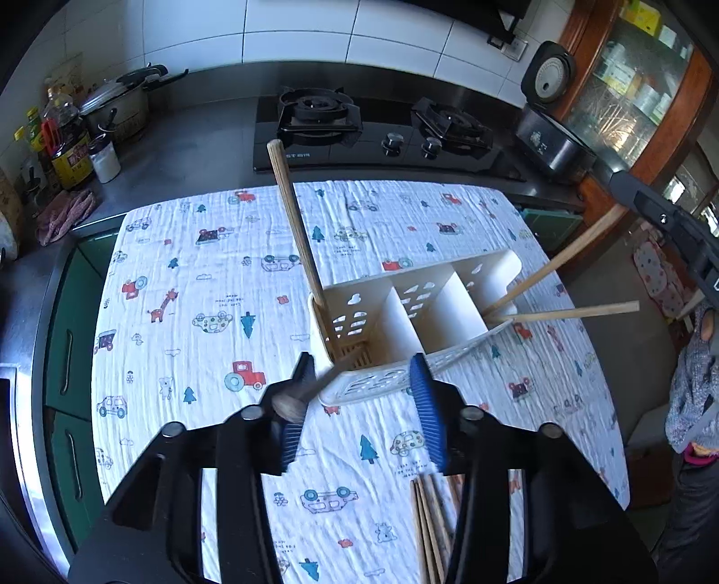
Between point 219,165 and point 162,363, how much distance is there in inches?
15.55

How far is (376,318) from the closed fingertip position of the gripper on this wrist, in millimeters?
111

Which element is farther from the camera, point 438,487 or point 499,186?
point 499,186

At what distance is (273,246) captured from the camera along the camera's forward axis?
14.22 inches

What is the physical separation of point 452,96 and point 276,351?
1.055 meters

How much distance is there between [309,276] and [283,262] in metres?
0.209

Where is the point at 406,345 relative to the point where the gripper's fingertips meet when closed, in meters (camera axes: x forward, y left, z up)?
(0.076, -0.034, -0.007)

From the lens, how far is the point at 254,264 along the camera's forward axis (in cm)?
34.0

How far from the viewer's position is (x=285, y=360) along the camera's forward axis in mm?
286

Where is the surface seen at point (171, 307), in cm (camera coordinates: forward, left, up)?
(28.6, 23.8, -2.1)

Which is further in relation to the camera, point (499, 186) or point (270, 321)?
point (499, 186)

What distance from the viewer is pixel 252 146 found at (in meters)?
0.503

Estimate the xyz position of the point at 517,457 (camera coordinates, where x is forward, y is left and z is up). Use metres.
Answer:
(0.063, -0.047, -0.050)

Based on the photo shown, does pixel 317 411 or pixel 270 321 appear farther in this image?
pixel 270 321

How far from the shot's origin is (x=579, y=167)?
687 millimetres

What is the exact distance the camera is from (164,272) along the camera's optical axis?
30.6cm

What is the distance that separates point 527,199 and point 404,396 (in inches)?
26.62

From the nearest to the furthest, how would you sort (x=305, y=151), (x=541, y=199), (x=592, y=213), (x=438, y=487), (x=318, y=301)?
(x=318, y=301)
(x=438, y=487)
(x=305, y=151)
(x=541, y=199)
(x=592, y=213)

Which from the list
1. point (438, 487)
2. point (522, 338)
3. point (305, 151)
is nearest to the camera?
point (438, 487)

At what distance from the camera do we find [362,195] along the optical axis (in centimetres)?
45.1

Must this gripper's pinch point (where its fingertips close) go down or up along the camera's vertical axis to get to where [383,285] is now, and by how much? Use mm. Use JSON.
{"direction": "up", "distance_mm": 38}

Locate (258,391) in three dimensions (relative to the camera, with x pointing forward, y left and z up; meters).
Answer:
(0.262, 0.109, -0.106)

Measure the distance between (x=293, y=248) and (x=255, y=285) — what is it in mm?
75

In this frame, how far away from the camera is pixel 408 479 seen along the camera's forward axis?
9.44 inches

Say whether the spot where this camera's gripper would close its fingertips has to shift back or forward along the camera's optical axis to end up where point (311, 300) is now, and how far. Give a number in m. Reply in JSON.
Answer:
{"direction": "forward", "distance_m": 0.040}

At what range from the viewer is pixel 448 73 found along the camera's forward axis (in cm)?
75.2

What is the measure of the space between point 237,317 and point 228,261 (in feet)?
0.278
